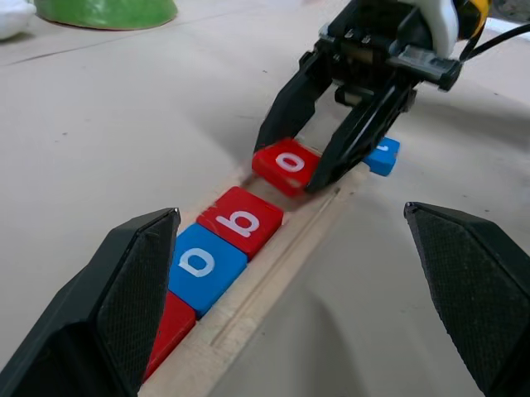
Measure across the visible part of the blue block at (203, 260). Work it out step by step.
Real size ≈ 3.1 cm
Opposite edges: (174, 294), (222, 240)
Size in the image = √((222 - 174)² + (294 - 240)²) = 72 px
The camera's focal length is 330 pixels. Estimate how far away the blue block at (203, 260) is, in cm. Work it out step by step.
Distance = focal length · real size / size in the image = 330 · 3.1 / 72 = 14.2 cm
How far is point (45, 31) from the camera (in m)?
0.30
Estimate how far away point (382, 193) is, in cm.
19.0
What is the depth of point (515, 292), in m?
0.06
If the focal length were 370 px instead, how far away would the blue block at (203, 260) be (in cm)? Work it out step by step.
Distance = focal length · real size / size in the image = 370 · 3.1 / 72 = 15.9 cm
